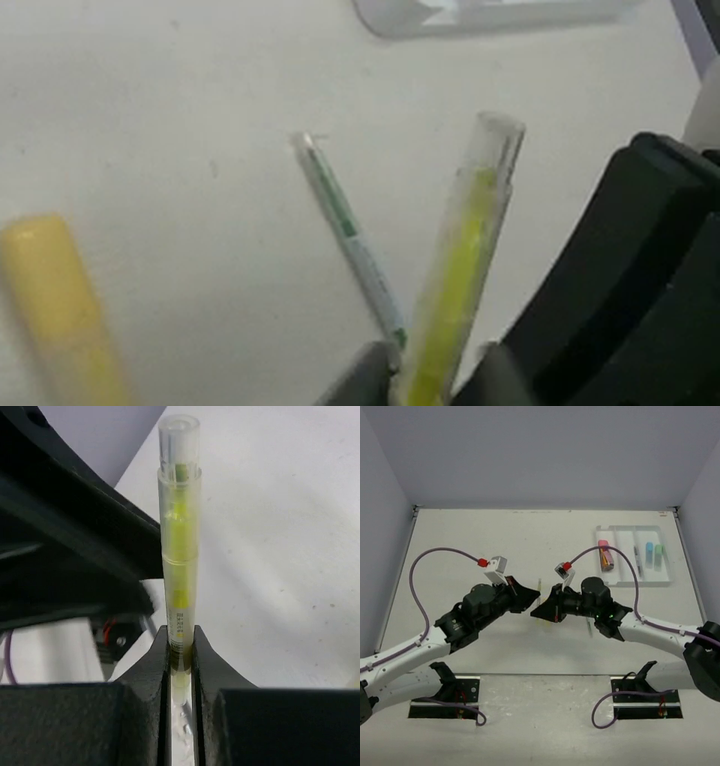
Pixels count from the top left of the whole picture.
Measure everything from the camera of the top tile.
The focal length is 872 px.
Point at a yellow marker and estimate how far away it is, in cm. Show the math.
Position in the image: (79, 357)
Endpoints: (51, 381), (116, 353)
Span in the image = sqrt((116 - 51)^2 + (381 - 353)^2) = 71 px
True span ≈ 2.3 cm
Depth = focal length * true span / span in the image = 872 * 2.3 / 71 = 28.2 cm
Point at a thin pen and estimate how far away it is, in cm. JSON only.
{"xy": [351, 237], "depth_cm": 40.7}
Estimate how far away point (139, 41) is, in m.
0.356
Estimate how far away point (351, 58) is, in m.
0.438
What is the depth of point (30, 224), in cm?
29.5
